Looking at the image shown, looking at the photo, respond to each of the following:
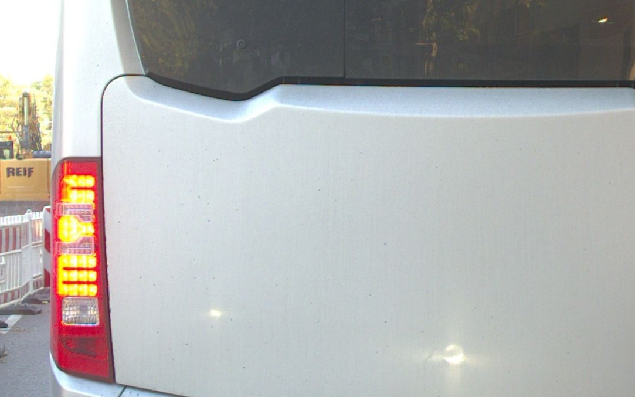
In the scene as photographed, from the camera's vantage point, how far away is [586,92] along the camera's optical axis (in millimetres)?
6087

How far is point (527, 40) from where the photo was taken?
6058 mm

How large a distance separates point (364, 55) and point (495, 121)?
446 mm

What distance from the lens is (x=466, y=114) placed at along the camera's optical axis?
6.04 m

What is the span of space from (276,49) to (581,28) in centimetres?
93

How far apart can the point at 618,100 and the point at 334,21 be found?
90 cm

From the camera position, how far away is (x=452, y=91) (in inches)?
239

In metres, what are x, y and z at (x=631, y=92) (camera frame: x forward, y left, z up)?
(6.08, -0.95, 0.32)

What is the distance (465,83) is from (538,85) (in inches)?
8.7

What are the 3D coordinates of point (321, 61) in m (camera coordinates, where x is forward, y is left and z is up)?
(6.06, -0.01, 0.41)

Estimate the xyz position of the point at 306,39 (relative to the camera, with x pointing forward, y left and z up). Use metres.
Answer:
(6.06, 0.03, 0.47)

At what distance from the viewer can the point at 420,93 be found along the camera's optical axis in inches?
239

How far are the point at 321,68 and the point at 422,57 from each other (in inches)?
12.2

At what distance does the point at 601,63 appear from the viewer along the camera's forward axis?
6123 mm

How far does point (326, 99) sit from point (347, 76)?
0.62 metres

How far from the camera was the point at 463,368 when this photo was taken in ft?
20.0

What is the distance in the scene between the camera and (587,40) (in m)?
6.10

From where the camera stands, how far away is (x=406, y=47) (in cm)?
607
